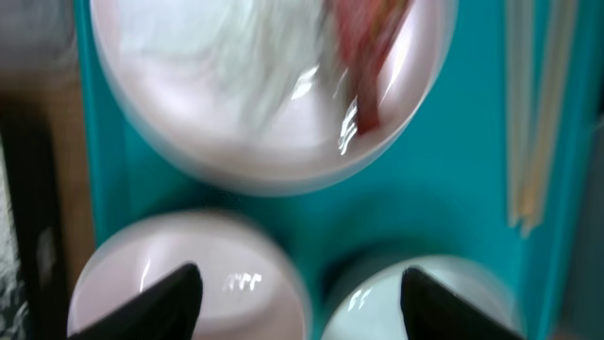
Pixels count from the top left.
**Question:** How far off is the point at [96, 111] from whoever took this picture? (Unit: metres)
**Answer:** ~0.171 metres

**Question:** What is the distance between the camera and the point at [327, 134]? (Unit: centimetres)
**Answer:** ~19.1 centimetres

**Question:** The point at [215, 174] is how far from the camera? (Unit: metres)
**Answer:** ~0.194 metres

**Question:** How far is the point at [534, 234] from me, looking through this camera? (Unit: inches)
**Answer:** ~8.6 inches

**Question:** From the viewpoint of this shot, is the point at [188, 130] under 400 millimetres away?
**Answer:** yes

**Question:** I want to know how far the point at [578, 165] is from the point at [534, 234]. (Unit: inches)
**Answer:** ~2.2 inches

